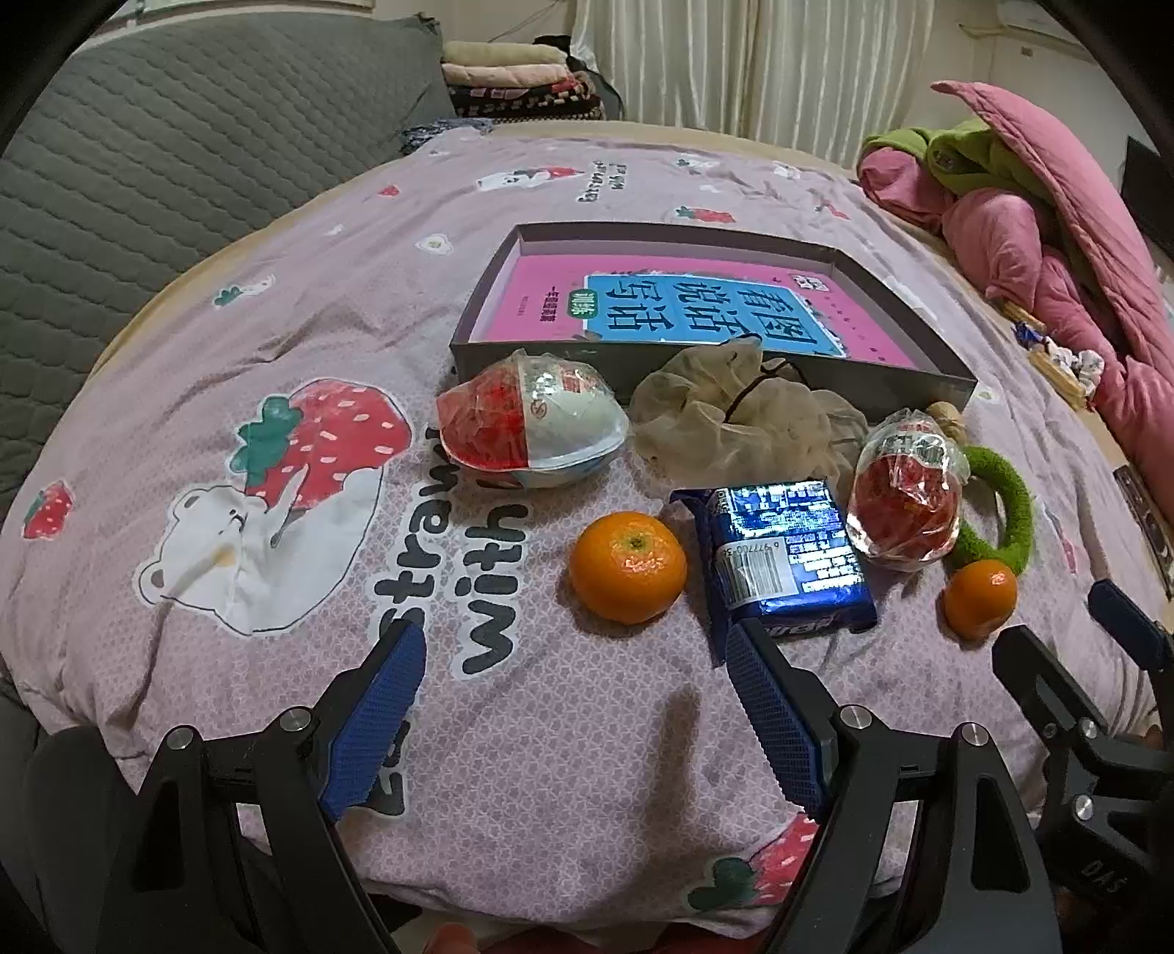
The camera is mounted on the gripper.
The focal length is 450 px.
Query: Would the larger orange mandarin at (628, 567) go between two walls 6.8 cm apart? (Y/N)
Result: Y
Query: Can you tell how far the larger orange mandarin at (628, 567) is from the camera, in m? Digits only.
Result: 0.141
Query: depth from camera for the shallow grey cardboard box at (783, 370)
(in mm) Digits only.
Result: 185
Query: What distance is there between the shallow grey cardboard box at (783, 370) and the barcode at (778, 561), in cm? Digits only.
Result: 9.4
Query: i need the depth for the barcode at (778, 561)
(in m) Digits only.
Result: 0.143
